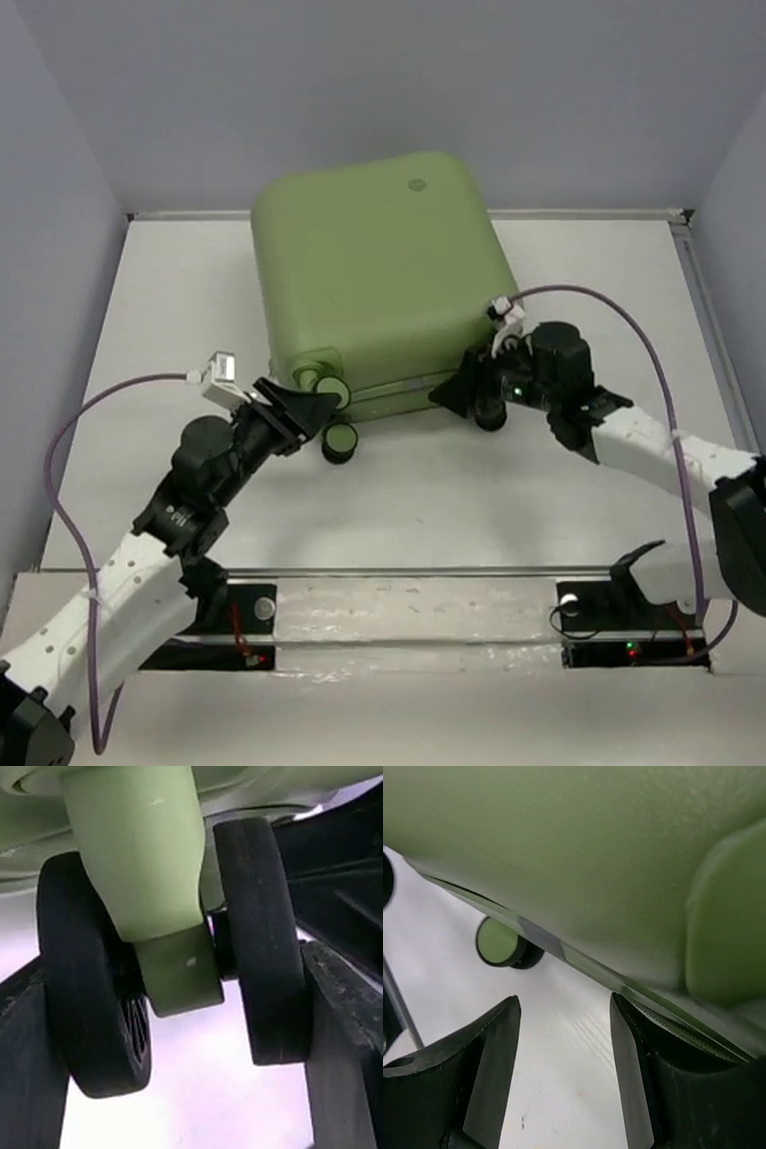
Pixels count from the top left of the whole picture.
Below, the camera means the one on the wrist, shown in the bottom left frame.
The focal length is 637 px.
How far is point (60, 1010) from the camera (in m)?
0.117
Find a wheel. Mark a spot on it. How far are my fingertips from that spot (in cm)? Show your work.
Where the fingertips would meet: at (188, 956), depth: about 14.9 cm
Wheel: at (260, 943), depth: about 11.9 cm
Ahead = object depth - fingertip depth = 11.9 - 14.9 = -3.0 cm
Right of the fingertips: about 1.5 cm
Down from the fingertips: about -0.6 cm
Straight-line distance = sqrt(ahead^2 + right^2 + down^2) = sqrt((-3.0)^2 + 1.5^2 + (-0.6)^2) = 3.4 cm
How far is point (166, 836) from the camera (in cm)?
11.3
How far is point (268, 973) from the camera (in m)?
0.118
